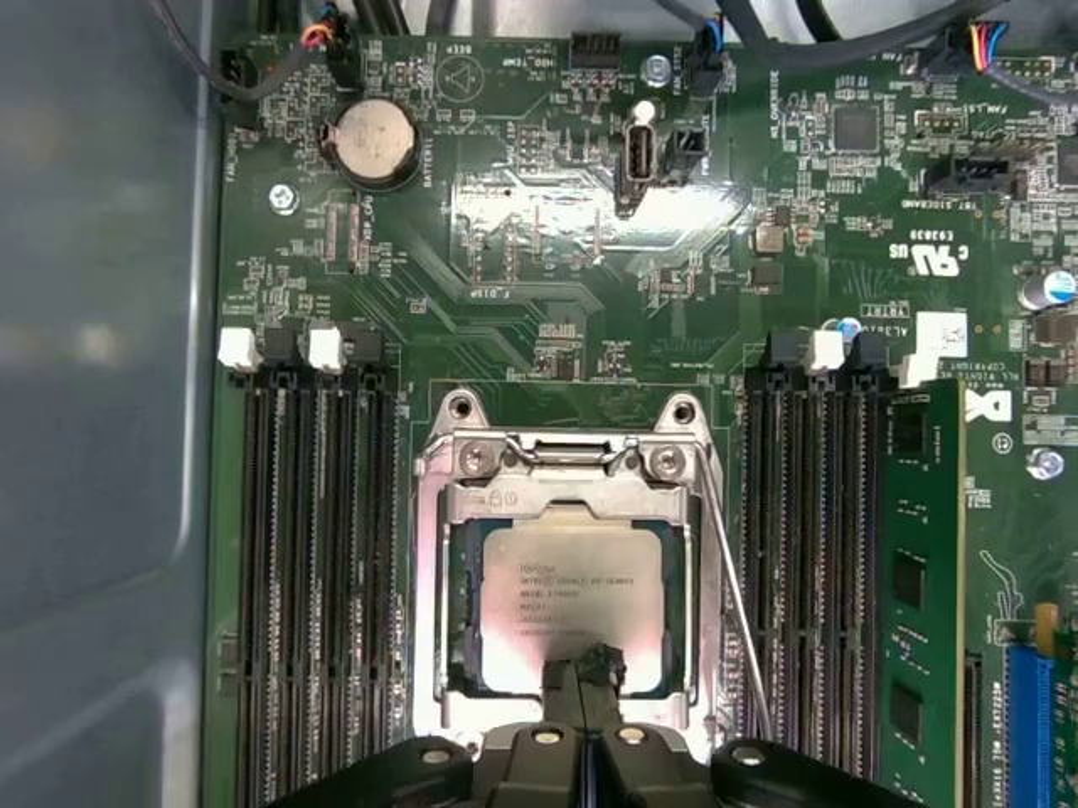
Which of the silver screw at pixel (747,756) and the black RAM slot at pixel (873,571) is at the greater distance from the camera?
the black RAM slot

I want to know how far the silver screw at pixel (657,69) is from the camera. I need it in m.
~0.171 m

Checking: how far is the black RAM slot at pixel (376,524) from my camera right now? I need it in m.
~0.166 m

